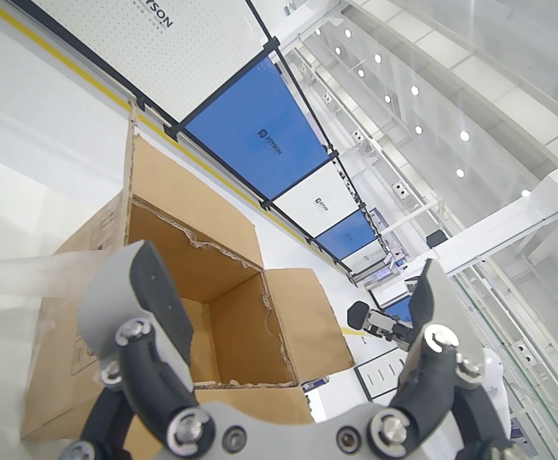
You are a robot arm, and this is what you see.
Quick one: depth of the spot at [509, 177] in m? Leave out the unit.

4.96

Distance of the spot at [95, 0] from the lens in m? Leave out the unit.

1.69

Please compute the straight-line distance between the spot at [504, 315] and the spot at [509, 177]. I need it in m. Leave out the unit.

3.32

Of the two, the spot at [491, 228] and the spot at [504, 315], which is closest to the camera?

spot at [491, 228]

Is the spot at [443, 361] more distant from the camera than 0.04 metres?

Yep

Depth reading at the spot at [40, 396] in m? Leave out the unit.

0.25

